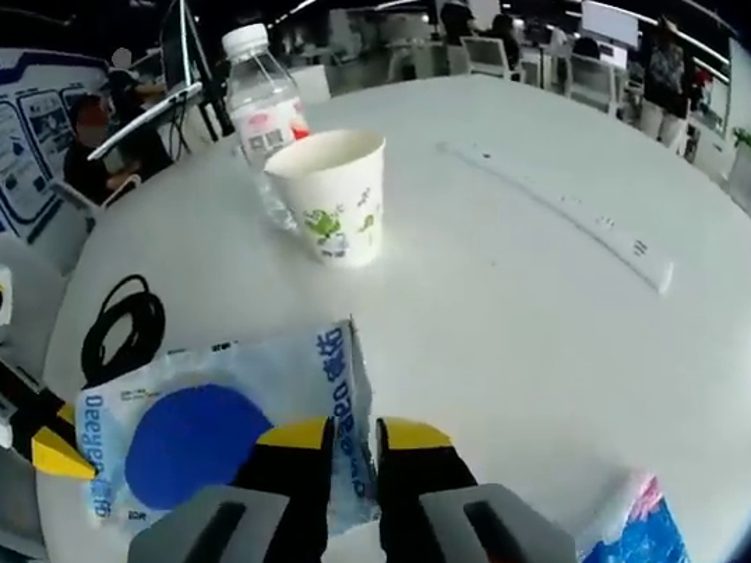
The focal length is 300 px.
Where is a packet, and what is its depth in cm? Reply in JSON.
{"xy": [303, 380], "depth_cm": 14.8}
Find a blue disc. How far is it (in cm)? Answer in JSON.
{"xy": [189, 444], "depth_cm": 12.5}
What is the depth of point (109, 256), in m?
0.322
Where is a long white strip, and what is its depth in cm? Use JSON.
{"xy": [580, 227], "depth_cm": 19.2}
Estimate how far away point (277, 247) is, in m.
0.239
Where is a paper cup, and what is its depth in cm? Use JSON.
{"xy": [330, 199], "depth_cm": 16.0}
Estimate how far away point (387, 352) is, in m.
0.158
